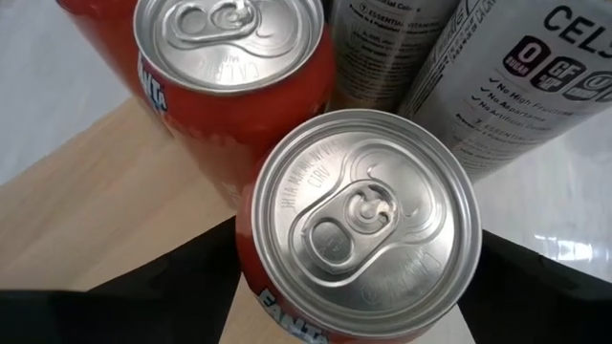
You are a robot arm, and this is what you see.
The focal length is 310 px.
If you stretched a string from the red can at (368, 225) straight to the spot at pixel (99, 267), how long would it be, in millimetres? 167 millimetres.
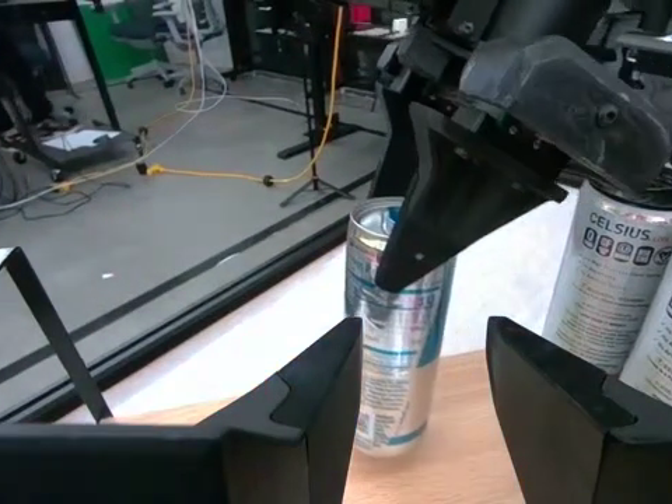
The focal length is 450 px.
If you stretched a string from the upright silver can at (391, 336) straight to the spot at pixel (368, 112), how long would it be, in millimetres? 3547 millimetres.
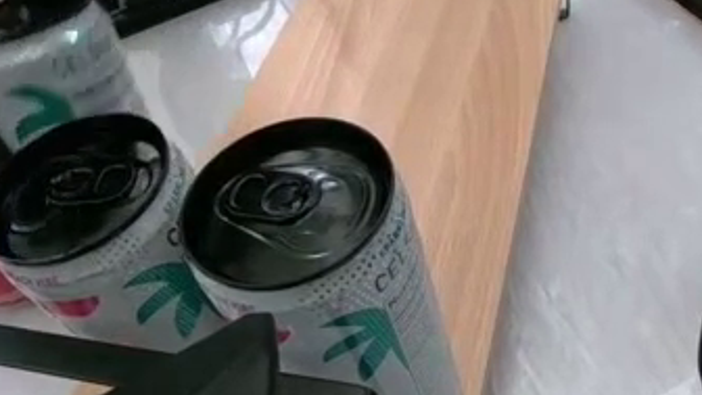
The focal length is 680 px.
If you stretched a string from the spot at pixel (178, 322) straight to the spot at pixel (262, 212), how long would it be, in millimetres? 49 millimetres.
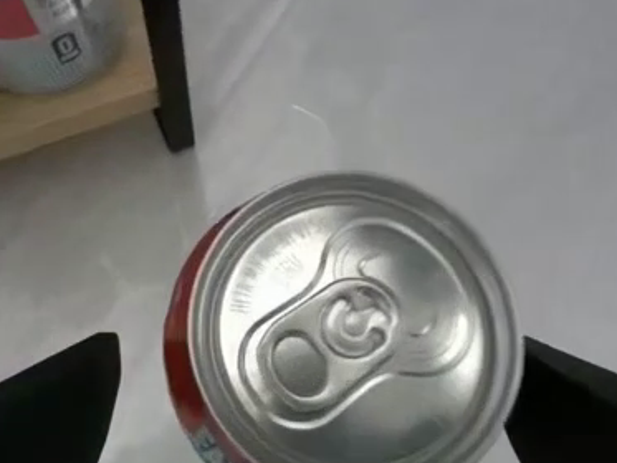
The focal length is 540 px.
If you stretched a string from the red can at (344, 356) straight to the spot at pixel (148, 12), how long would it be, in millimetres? 122 millimetres.
